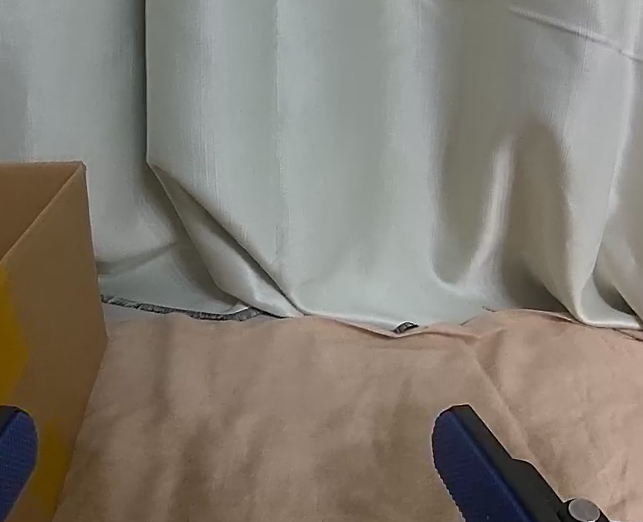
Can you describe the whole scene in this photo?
A pale, silky curtain hangs in folds behind a surface covered with a wrinkled tan cloth. Part of a brown cardboard box with yellow on its side stands at the left. Two dark blue and black gripper fingers reach in from the lower part of the view.
The open cardboard box located at (62, 285) closer than 7 inches to the lens? Format: JSON
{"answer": false}
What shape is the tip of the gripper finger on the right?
Rounded
From this vantage point, how far off is the tan cloth located at (263, 501)? I need it in inches. A rough figure will do. Format: JSON
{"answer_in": 11}
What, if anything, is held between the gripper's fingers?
Nothing
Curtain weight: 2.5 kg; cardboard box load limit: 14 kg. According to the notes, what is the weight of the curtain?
2.5 kg
